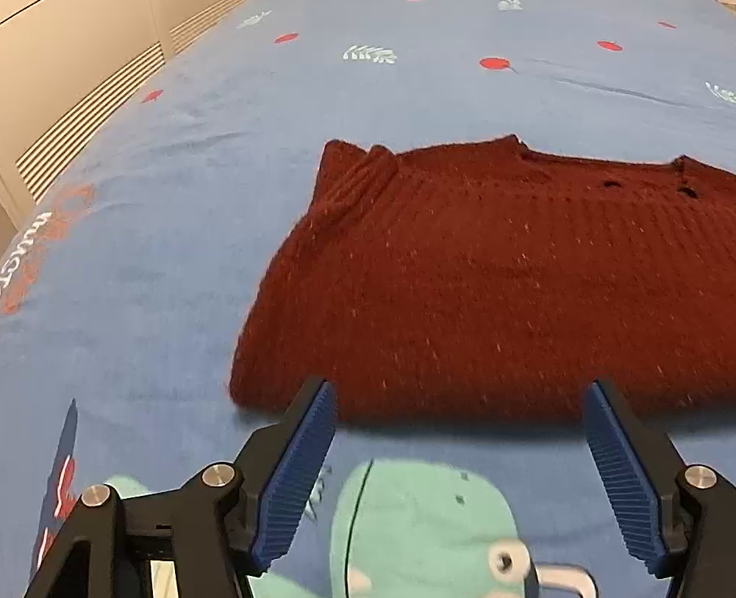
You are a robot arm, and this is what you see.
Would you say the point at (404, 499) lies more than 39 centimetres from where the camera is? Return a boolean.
False
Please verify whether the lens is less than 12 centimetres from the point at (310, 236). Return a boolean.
False
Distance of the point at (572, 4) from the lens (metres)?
Around 0.746 metres.
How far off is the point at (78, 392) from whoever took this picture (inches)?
Its depth is about 11.3 inches.
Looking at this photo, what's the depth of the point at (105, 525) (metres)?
Its depth is about 0.068 metres.
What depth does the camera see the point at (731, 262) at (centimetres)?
Roughly 22.5 centimetres from the viewpoint.
